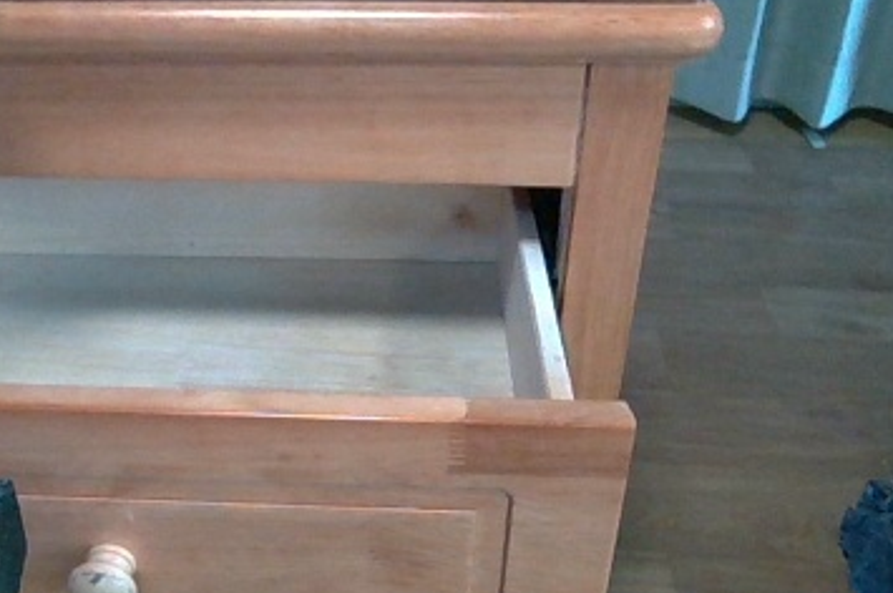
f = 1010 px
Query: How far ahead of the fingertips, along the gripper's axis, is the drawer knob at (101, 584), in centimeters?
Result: 17.8 cm
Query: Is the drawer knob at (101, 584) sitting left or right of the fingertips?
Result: left
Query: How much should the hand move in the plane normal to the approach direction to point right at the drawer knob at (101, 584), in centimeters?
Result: 9.3 cm left, 20.3 cm down
